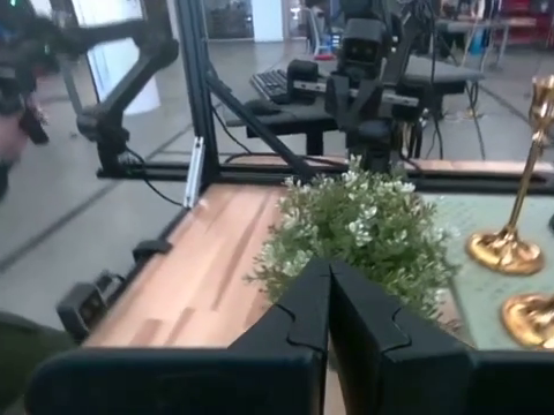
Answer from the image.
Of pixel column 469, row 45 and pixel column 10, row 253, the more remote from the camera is pixel column 469, row 45.
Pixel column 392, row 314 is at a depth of 0.07 metres.
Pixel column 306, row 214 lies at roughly 0.34 metres from the camera.
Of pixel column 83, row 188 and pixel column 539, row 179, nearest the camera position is pixel column 539, row 179.
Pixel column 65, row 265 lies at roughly 2.05 metres from the camera.
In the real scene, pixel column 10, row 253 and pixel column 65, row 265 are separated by 0.41 metres, point to point.
